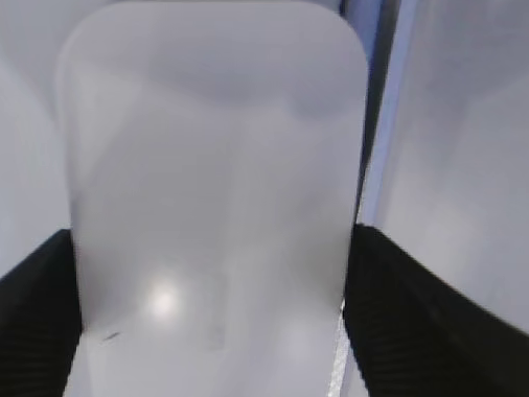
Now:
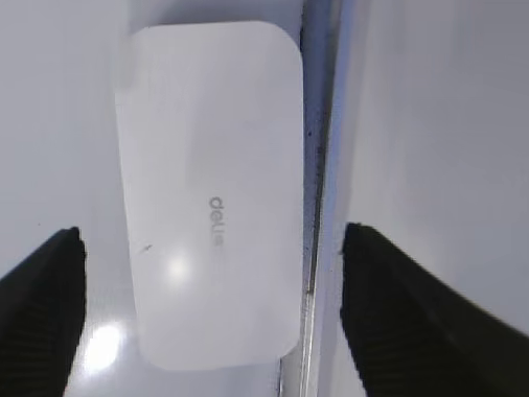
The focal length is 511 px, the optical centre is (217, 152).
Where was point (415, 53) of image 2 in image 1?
[496, 30]
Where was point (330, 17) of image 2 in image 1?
out of view
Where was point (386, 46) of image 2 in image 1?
[457, 19]
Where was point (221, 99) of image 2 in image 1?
[224, 121]
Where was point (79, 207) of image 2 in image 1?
[14, 247]
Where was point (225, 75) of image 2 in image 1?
[232, 83]
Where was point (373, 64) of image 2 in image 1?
[436, 45]
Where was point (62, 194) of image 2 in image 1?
out of view
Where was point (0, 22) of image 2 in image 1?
out of view
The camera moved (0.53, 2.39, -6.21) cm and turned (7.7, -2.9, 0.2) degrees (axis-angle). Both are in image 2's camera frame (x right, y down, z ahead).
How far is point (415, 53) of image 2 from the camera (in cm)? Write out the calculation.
Same point in image 1: (496, 30)
Lens distortion: small
Corrected for the turn = (496, 30) rotated by (-7.7, 2.9, -0.2) degrees = (523, 97)
Parallax in x = 523 - 415 = 108 px
Pixels from centre = 523 - 217 = 306 px
Depth = (focal length · move right - pixels from centre · move ahead) / parallax = (511 · 0.53 - 306 · (-6.21)) / 108 = (270.83 - (-1900.26)) / 108 = 2171.09 / 108 = 20.1 cm
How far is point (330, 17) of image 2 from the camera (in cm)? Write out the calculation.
Same point in image 1: out of view, so can't triangulate
Depth ≈ 18.4 cm
